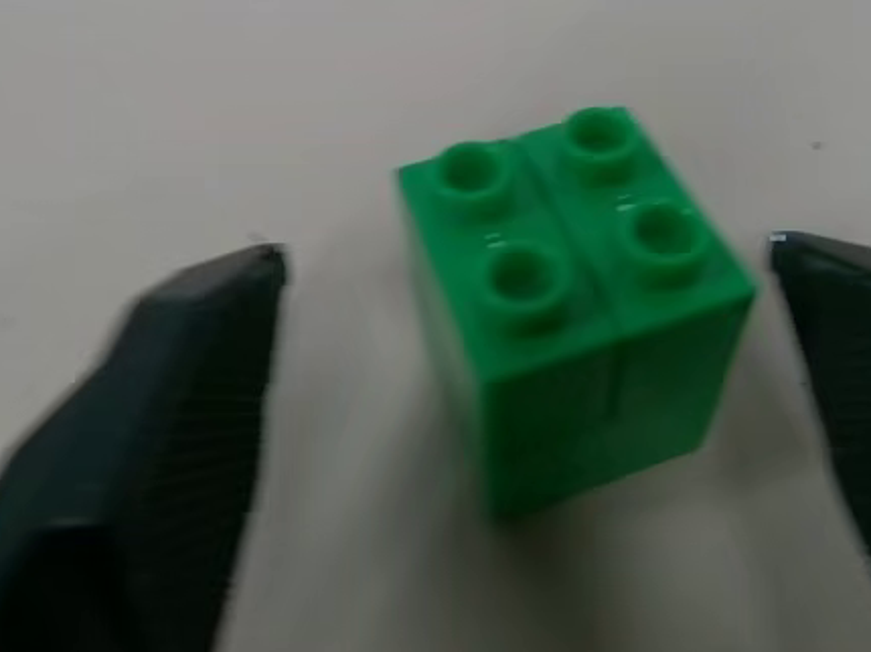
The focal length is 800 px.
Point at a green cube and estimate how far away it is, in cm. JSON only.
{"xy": [576, 298], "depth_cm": 8.6}
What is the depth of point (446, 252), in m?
0.092
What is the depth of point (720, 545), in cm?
9.9
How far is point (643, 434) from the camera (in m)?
0.099
